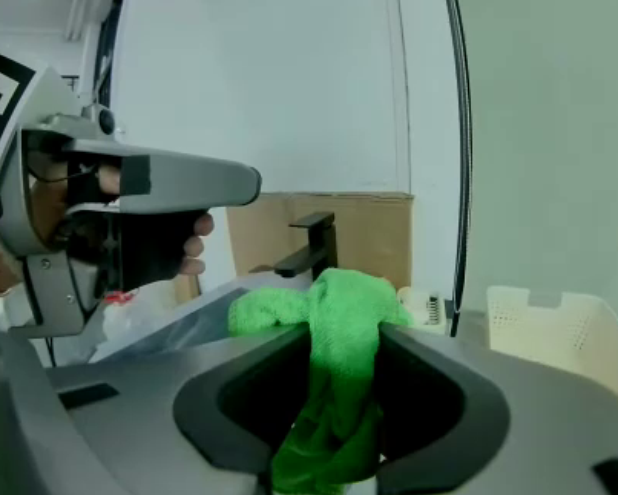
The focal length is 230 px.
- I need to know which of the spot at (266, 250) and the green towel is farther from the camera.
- The spot at (266, 250).
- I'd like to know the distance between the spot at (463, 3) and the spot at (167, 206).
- Roughly 31.3 inches.
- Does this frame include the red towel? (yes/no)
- No.
